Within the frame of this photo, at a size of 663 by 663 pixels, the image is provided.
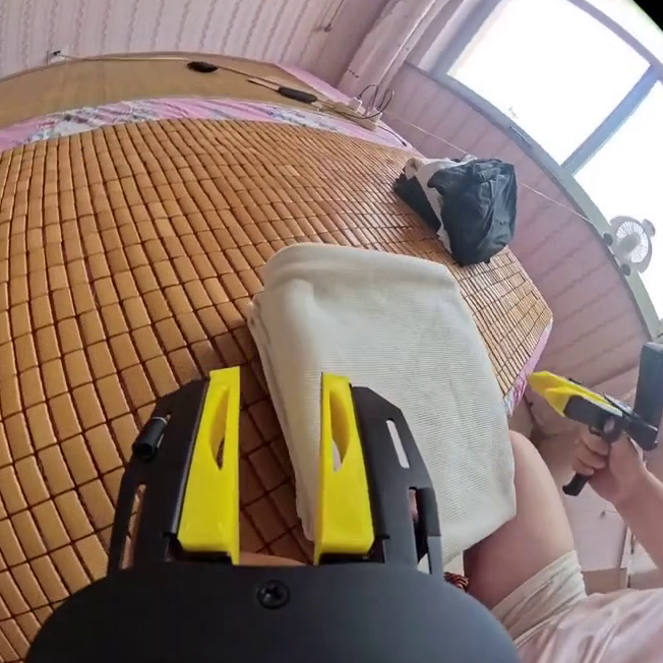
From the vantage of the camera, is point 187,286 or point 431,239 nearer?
point 187,286

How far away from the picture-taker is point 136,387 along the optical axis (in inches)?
7.92

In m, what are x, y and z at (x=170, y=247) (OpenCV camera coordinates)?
(-0.185, -0.105, 0.297)

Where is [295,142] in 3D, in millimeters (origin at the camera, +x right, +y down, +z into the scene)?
(-68, -451, 604)

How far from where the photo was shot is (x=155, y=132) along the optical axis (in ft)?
1.353

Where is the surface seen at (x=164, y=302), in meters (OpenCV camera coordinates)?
(-0.168, -0.034, 0.258)

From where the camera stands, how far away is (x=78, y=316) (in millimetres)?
204

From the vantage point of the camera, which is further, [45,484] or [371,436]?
[45,484]

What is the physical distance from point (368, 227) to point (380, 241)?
0.118ft

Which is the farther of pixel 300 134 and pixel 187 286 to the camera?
pixel 300 134

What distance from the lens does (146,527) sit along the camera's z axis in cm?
4.8

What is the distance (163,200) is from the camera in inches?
13.06

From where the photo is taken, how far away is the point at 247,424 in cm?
23.5

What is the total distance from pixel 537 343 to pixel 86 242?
961 mm

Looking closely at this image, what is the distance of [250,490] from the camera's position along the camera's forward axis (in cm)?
20.5

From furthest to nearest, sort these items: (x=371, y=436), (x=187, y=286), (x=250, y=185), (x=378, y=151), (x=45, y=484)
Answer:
(x=378, y=151), (x=250, y=185), (x=187, y=286), (x=45, y=484), (x=371, y=436)

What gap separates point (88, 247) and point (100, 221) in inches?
1.92

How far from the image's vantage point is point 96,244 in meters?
0.249

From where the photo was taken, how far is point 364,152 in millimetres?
773

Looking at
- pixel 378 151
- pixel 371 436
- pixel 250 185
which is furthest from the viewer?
pixel 378 151

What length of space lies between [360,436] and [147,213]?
15.08 inches

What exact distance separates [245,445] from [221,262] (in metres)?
0.216

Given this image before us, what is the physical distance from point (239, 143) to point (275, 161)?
8.5 centimetres
